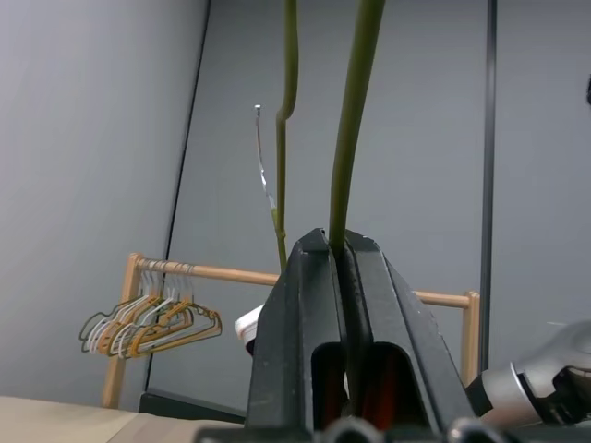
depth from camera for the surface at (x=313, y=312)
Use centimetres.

Maybe 6 centimetres.

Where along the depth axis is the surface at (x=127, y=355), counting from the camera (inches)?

27 inches, roughly.

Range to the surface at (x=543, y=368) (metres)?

Its depth is about 0.32 metres.

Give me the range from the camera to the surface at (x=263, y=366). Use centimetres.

About 6 centimetres from the camera.

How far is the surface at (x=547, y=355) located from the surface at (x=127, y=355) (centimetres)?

roughly 66 centimetres

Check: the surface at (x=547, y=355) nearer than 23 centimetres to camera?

No.

